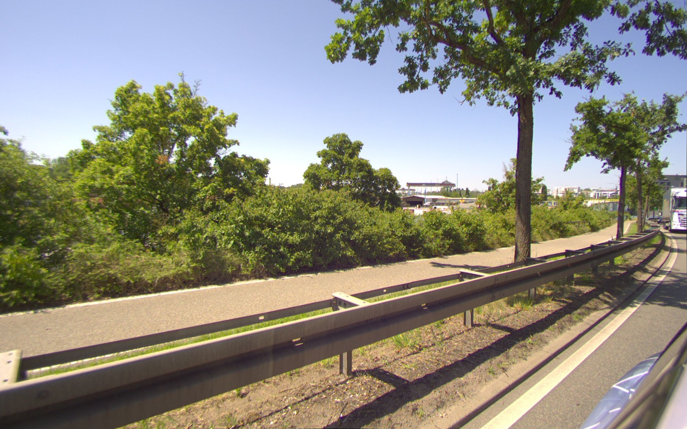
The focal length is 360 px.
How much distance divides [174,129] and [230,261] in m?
3.27

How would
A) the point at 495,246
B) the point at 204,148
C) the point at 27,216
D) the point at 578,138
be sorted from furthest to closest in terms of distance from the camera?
1. the point at 578,138
2. the point at 495,246
3. the point at 204,148
4. the point at 27,216

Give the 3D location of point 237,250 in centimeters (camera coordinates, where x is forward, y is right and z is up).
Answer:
(654, -187, -72)

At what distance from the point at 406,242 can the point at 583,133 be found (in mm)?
11136

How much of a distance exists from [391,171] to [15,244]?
1525 cm

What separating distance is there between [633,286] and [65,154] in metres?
12.1

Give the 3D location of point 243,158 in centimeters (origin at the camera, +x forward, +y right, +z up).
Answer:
(976, -262, 137)

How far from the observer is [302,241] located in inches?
292

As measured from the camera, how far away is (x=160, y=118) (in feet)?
24.8

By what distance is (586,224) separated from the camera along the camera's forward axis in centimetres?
2496

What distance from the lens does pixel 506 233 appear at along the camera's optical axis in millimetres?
14207

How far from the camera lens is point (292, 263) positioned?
6789 millimetres

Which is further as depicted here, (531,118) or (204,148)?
(204,148)

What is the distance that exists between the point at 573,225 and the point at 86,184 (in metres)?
23.2

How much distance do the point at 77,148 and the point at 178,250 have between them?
3.91 metres

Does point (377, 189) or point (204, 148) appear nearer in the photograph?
point (204, 148)

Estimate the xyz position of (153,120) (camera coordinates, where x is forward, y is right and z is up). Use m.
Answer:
(7.72, -4.03, 1.88)

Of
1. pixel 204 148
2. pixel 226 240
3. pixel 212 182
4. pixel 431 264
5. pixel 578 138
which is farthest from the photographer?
pixel 578 138

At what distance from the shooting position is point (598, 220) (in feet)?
91.1

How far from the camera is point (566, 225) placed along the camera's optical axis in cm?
2004

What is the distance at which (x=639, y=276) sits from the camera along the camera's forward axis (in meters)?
7.79

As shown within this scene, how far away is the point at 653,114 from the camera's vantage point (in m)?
22.8

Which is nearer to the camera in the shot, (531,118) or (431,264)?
(531,118)
